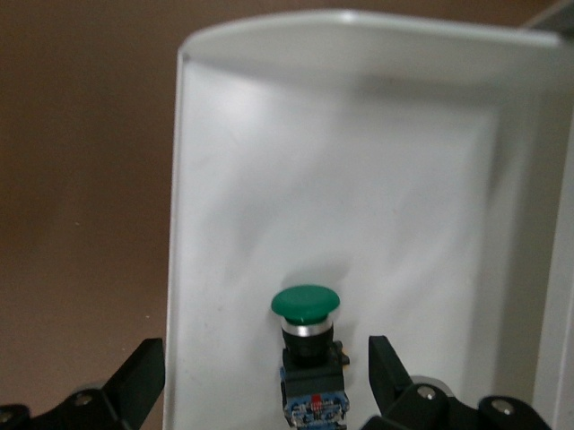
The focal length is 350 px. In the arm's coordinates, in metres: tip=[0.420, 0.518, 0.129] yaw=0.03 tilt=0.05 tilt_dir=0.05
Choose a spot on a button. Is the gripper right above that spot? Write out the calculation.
Button: pixel (305, 354)
Where the gripper would land: (266, 309)
Offset right in the image ≈ 0.020 m
Offset up in the image ≈ -0.020 m
Image right, in the arm's axes = (cos(yaw), sin(yaw)) = (cos(0.03), sin(0.03)) = (1.000, 0.030)
Image up, in the arm's axes = (-sin(yaw), cos(yaw)) = (-0.030, 1.000)
Move = offset right × image right + offset up × image up = 0.020 × (1.000, 0.030) + (-0.020) × (-0.030, 1.000) = (0.021, -0.019) m
New position = tip + move = (0.420, 0.518) + (0.021, -0.019) = (0.441, 0.499) m
Length of the move = √(0.021² + (-0.019)²) = 0.028 m
Lined up (within 0.02 m)? 0.028 ≥ 0.02, so no
